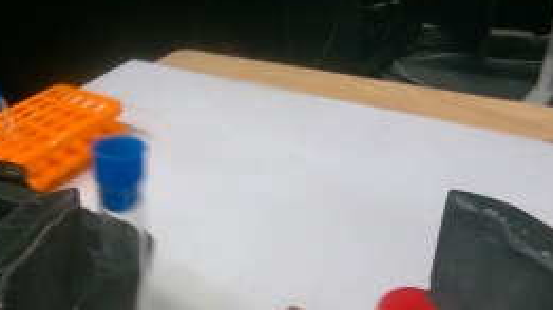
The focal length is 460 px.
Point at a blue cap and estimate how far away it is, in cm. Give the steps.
Location: (119, 150)
Endpoints: (119, 136), (119, 209)
Size in the image = 209 - 136 = 73 px
Actual size ≈ 2.2 cm
Depth = focal length · actual size / size in the image = 460 · 2.2 / 73 = 13.9 cm
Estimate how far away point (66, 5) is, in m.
1.25
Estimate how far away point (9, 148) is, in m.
0.43
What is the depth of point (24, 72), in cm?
118.5
